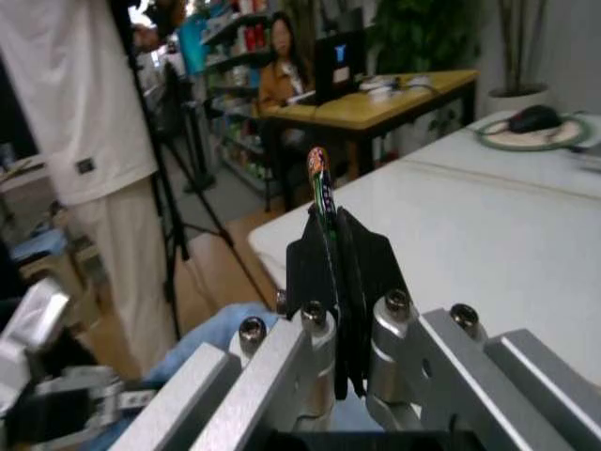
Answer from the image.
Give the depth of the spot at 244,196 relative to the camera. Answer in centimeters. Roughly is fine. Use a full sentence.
The distance from the camera to the spot at 244,196 is 322 centimeters.

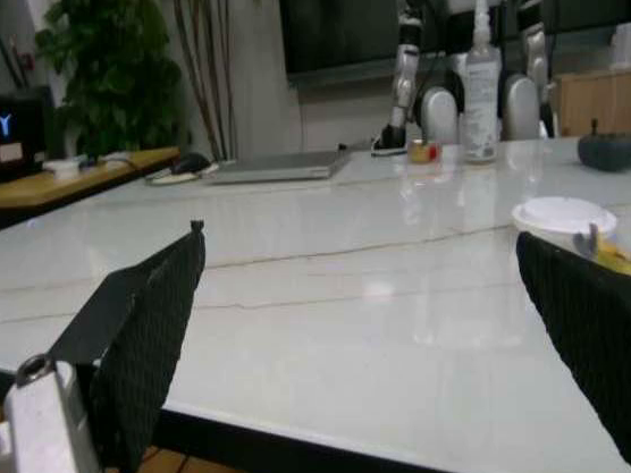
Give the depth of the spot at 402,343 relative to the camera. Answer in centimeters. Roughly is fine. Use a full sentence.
The distance from the camera to the spot at 402,343 is 28 centimeters.

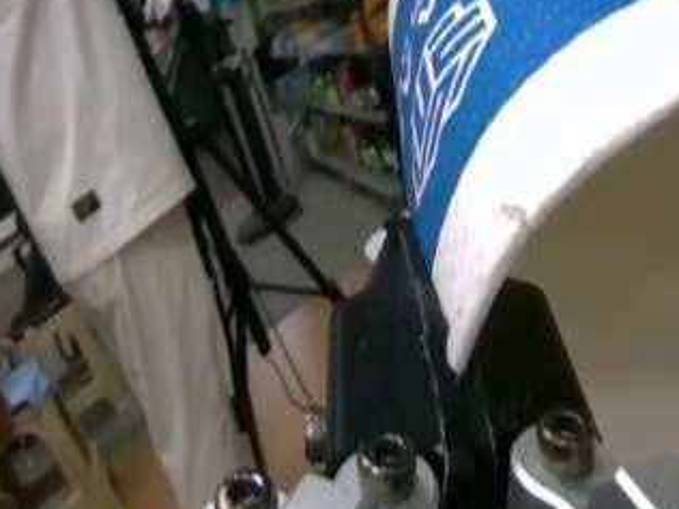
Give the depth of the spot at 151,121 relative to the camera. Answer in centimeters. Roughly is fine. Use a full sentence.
The distance from the camera to the spot at 151,121 is 125 centimeters.

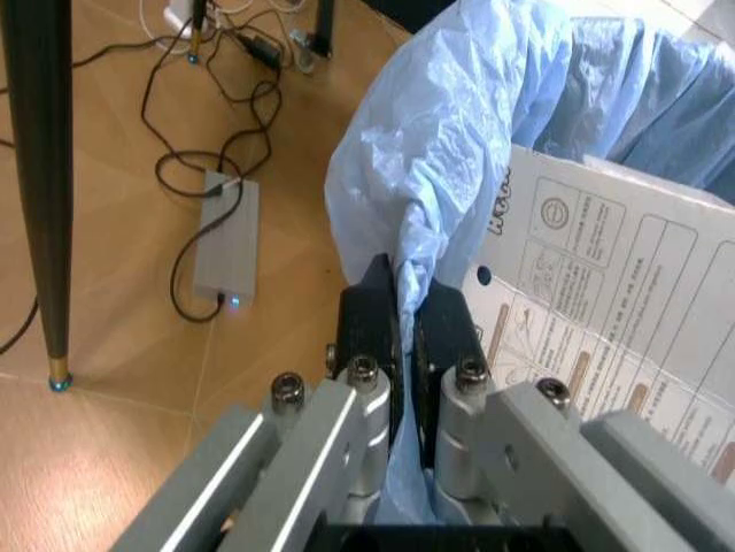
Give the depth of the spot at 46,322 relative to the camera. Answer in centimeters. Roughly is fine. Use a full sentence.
The distance from the camera to the spot at 46,322 is 57 centimeters.

